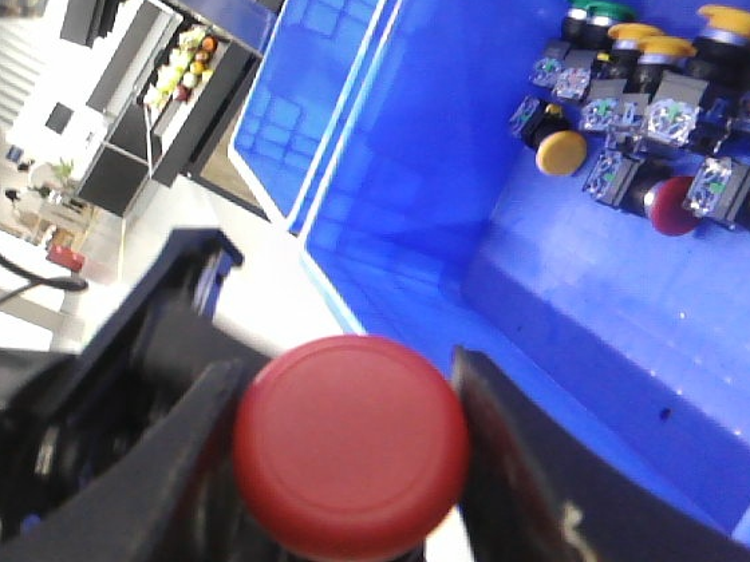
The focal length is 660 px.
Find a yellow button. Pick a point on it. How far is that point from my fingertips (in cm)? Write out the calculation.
Where the fingertips would meet: pixel (352, 406), depth ≈ 11.7 cm
Yellow button: pixel (561, 153), depth ≈ 51.2 cm
Forward = object depth − fingertip depth = 51.2 − 11.7 = 39.5 cm
Right of the fingertips ≈ 17.1 cm
Down from the fingertips ≈ -8.8 cm
Distance = √(forward² + right² + down²) = √(39.5² + 17.1² + (-8.8)²) = 43.9 cm
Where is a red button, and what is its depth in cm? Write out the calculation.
Position in the image: (350, 444)
Opposite edges: (235, 448), (468, 448)
Span in the image = 468 − 235 = 233 px
Actual span ≈ 3.8 cm
Depth = focal length × actual span / span in the image = 660 × 3.8 / 233 = 10.8 cm
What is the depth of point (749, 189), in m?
0.358
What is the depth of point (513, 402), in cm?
9.4
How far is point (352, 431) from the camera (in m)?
0.110
